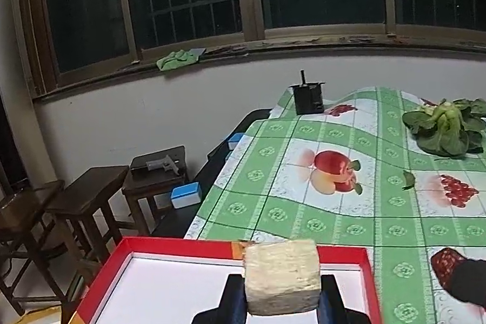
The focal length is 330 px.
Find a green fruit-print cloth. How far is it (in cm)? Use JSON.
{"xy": [473, 179], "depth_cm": 46.0}
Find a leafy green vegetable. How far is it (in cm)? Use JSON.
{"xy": [444, 126], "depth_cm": 54.4}
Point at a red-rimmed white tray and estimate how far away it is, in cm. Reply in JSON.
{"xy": [155, 264], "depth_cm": 33.9}
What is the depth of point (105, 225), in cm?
153.2
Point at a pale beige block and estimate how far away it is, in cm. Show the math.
Location: (281, 283)
Edges: (244, 281), (320, 273)
Size in the image = √((320 - 244)² + (281 - 273)²) = 76 px
Actual size ≈ 2.5 cm
Distance = focal length · actual size / size in the image = 330 · 2.5 / 76 = 10.9 cm
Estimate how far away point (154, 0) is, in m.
1.43
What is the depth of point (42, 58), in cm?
143.6
